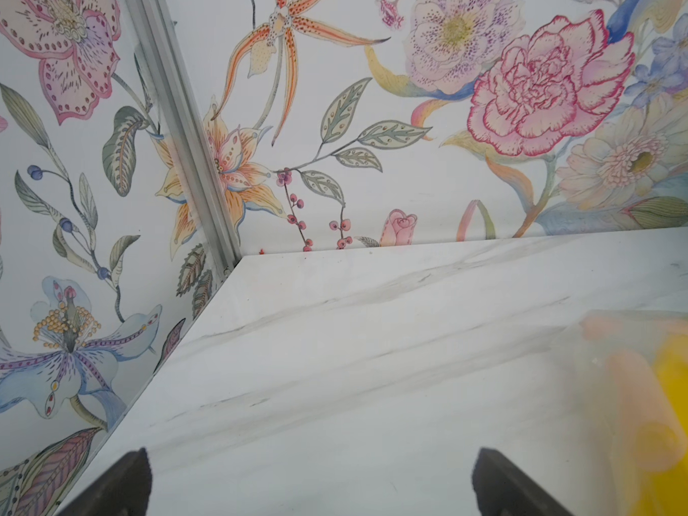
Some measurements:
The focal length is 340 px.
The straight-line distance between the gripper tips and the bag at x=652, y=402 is 6.2 in.
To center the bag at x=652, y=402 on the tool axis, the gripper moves 5.8 in right and 1.0 in down.
